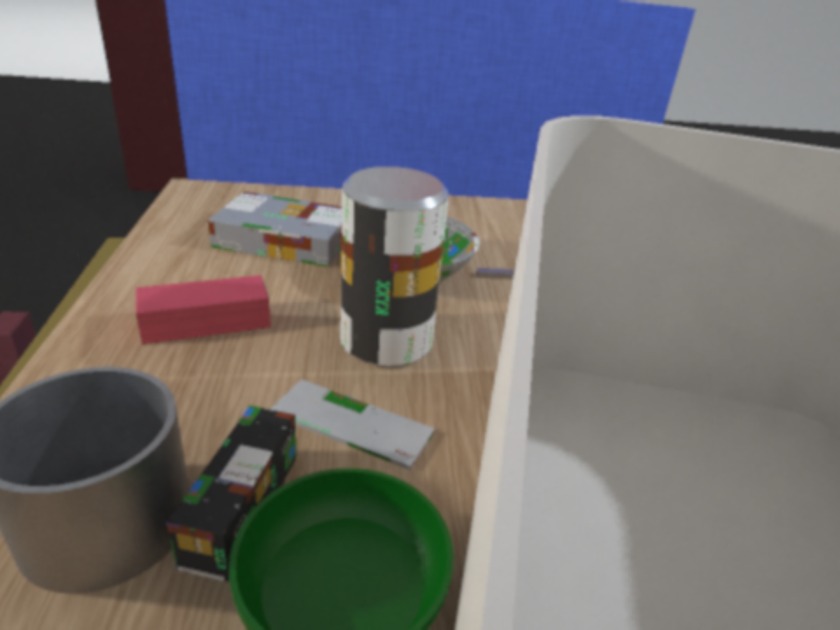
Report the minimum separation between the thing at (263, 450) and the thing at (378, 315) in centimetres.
9.3 centimetres
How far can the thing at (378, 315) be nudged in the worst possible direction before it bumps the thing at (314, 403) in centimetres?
3.6 centimetres
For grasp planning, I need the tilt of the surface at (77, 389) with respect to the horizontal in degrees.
90°
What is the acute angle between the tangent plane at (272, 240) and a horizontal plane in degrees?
89°
